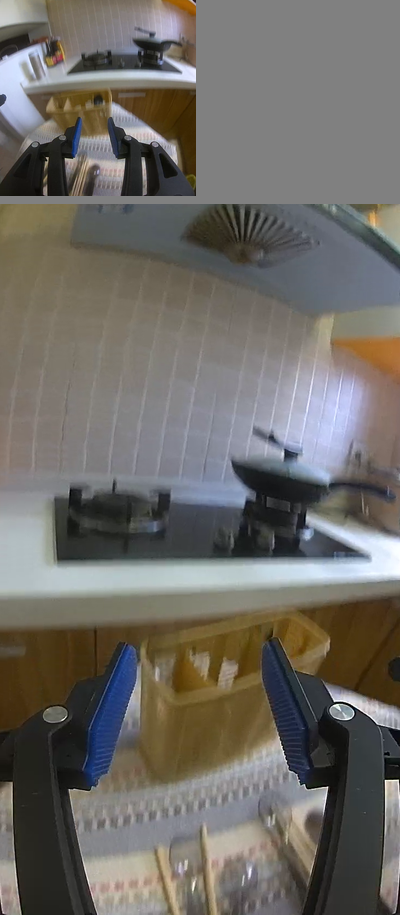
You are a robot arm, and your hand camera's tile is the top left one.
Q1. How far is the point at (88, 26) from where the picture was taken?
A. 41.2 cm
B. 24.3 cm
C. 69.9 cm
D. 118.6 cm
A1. C.

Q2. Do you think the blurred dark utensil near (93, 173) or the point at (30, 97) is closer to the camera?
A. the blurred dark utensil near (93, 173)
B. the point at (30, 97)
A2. A.

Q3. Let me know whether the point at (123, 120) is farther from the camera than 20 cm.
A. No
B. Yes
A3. B.

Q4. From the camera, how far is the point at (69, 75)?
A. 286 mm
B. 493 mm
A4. B.

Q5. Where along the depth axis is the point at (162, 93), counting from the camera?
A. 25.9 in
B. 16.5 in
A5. B.

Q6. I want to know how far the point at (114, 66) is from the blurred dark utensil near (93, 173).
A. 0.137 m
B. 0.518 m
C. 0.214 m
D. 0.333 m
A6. B.

